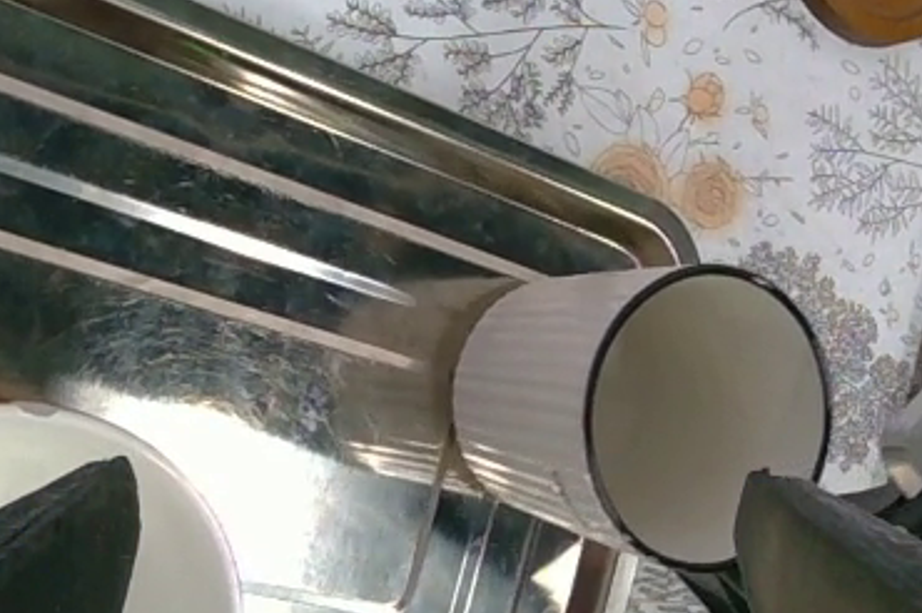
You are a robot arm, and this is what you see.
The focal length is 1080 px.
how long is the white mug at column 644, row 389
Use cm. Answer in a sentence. The object referred to as the white mug at column 644, row 389 is roughly 12.2 cm long.
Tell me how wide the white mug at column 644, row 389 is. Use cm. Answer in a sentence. For the white mug at column 644, row 389, the width is 8.2 cm.
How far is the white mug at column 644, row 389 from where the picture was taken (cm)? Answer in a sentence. The white mug at column 644, row 389 lies at roughly 33.1 cm from the camera.
